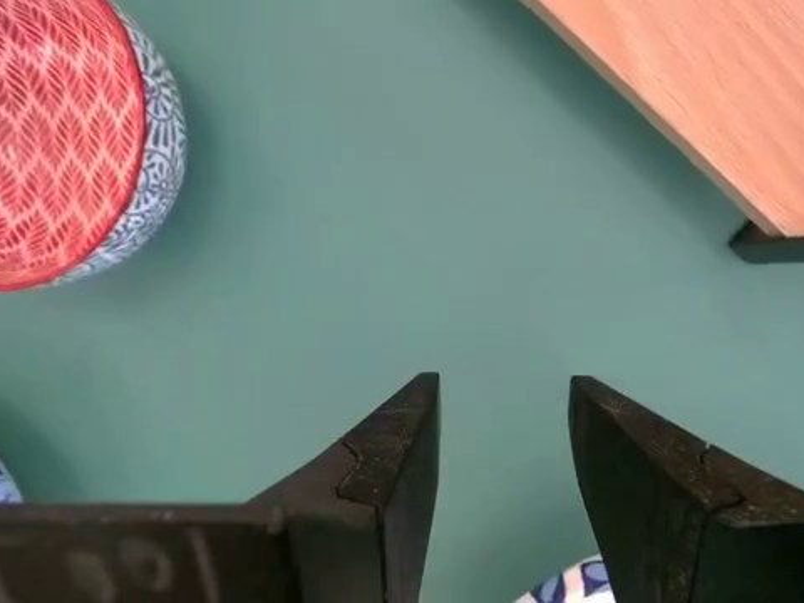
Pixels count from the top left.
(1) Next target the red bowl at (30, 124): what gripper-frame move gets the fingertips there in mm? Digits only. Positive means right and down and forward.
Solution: [-198, -47, +153]
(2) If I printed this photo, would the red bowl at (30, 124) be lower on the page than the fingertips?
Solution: no
